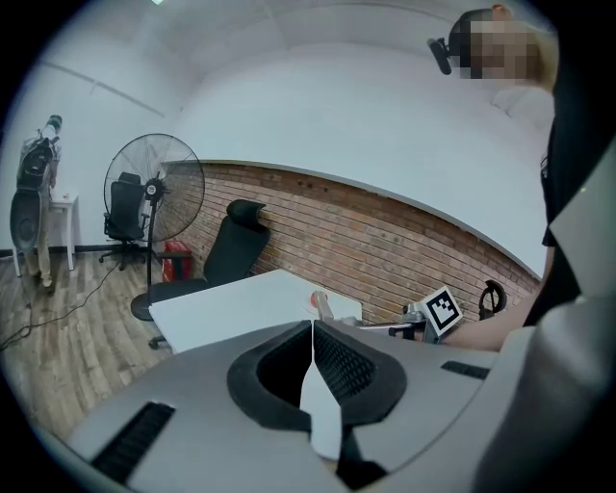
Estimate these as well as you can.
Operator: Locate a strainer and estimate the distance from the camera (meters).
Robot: not in the image
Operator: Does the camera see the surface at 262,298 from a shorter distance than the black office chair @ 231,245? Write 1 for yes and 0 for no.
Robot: 1
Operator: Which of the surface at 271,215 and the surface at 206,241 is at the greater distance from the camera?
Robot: surface at 206,241
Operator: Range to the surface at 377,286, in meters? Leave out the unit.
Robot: 0.873
